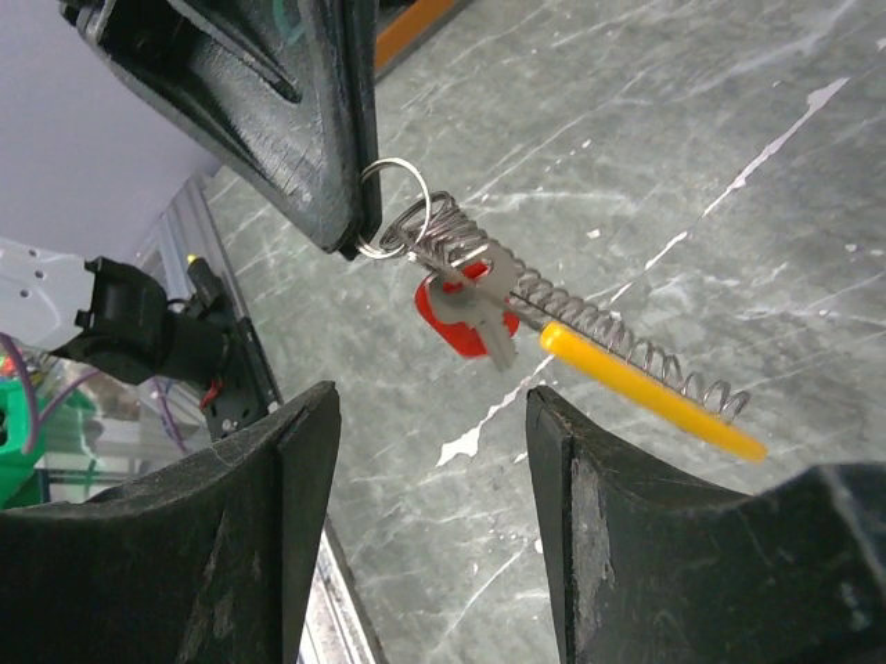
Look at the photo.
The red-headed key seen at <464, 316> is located 2.3 cm from the end effector's fingertips.
